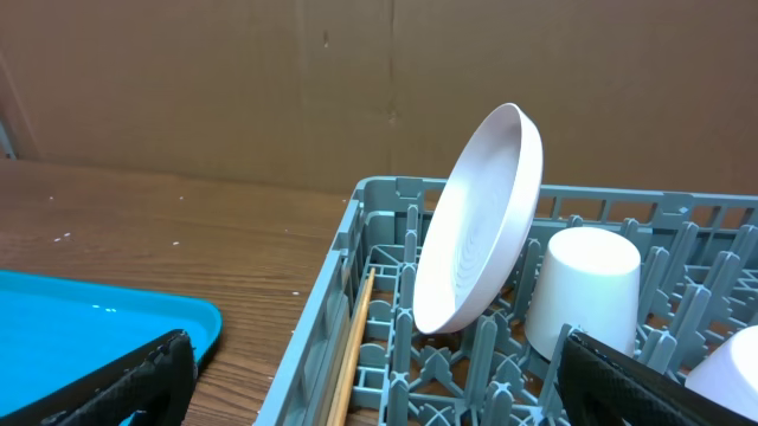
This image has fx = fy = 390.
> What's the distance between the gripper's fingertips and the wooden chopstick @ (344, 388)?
7.3 inches.
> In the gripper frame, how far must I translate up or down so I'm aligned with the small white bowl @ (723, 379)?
4.2 inches down.
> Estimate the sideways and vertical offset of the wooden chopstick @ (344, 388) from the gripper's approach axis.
0.9 inches left; 5.7 inches down.
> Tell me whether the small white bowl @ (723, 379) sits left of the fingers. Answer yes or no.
No.
